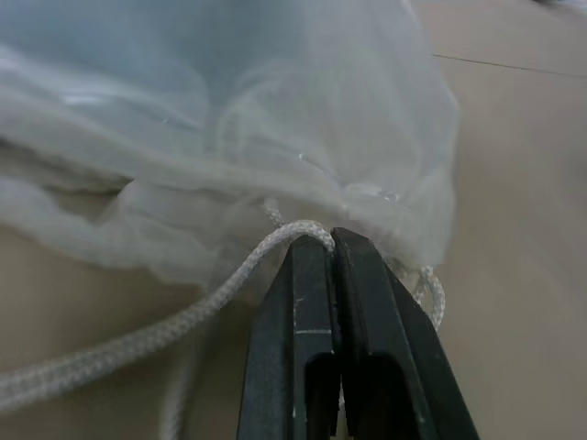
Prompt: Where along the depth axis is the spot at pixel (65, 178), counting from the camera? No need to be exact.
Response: about 10 cm

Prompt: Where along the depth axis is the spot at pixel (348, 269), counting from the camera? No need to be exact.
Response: about 7 cm

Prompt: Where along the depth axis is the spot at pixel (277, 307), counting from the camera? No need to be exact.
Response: about 7 cm

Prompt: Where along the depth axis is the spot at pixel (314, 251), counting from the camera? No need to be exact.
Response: about 8 cm

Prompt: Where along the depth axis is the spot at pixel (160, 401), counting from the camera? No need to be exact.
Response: about 7 cm

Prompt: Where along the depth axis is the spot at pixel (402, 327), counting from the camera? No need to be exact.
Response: about 6 cm

